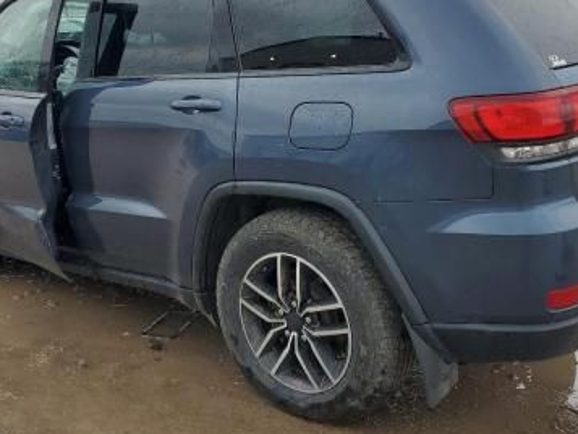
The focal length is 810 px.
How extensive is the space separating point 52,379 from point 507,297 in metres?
2.10

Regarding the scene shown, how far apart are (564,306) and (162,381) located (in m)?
1.83

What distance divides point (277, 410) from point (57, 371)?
1.09 metres

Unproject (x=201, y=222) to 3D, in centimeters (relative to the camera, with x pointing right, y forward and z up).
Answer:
(-36, 331, -2)

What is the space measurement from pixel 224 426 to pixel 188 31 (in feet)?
5.34

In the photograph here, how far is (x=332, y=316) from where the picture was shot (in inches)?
122

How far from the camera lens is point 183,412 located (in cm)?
337

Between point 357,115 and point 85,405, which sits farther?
point 85,405

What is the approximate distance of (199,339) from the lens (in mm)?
4076

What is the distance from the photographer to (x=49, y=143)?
12.6 feet

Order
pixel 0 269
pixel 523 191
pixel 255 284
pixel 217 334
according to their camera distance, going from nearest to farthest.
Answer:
pixel 523 191
pixel 255 284
pixel 217 334
pixel 0 269

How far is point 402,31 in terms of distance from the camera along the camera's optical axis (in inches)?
107

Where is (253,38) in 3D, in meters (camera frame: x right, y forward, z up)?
(-0.14, 3.14, 0.70)

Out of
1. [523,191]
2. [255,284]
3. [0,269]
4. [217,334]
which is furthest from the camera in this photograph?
[0,269]

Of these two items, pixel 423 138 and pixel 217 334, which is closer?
pixel 423 138

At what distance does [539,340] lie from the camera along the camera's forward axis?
2.66 meters

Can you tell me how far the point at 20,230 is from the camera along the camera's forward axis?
13.4 feet

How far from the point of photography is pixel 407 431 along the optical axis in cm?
320

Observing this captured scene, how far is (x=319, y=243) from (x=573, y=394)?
54.0 inches

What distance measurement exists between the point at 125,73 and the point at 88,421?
4.94 feet

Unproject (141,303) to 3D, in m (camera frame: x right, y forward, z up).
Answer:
(-0.82, 4.56, -0.48)

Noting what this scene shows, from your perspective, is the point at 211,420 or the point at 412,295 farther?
the point at 211,420

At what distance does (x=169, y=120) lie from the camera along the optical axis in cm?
335
